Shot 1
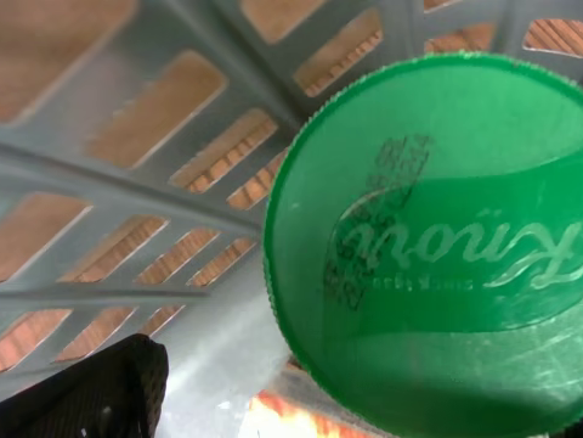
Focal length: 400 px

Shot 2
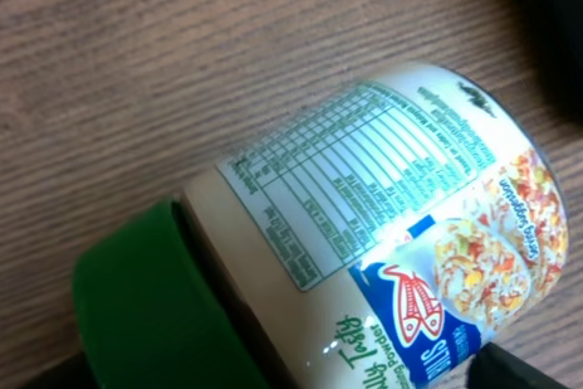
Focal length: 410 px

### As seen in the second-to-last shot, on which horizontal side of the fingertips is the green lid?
right

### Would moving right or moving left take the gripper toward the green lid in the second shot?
left

